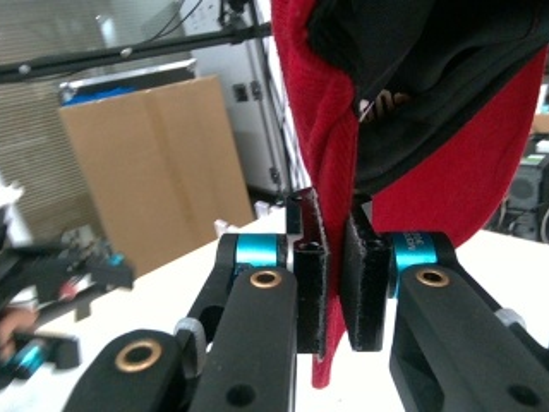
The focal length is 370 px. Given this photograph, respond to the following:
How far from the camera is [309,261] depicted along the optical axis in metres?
0.083

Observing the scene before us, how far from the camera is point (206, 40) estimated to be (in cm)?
120.4

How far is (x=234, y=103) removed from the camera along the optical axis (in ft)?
7.690

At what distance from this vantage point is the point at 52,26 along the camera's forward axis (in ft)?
6.856

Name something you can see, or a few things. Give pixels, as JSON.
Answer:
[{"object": "red cloth", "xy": [326, 155]}]

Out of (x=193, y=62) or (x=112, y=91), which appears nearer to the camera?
(x=112, y=91)

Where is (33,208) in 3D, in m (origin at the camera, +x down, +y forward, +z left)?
(0.015, 2.181, 1.389)

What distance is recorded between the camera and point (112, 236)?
5.895 feet

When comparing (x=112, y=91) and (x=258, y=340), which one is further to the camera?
(x=112, y=91)

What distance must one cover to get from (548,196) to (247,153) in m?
1.638

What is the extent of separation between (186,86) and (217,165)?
42.0 cm

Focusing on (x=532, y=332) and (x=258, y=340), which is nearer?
(x=258, y=340)

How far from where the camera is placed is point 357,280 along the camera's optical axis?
8.4 centimetres

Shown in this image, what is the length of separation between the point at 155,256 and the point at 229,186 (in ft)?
1.735

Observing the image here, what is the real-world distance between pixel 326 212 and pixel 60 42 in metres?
2.546

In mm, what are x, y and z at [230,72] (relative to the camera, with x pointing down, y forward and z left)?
(-801, 2252, 262)

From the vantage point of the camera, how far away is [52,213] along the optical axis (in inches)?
87.95

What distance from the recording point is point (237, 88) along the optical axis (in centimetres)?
226.0
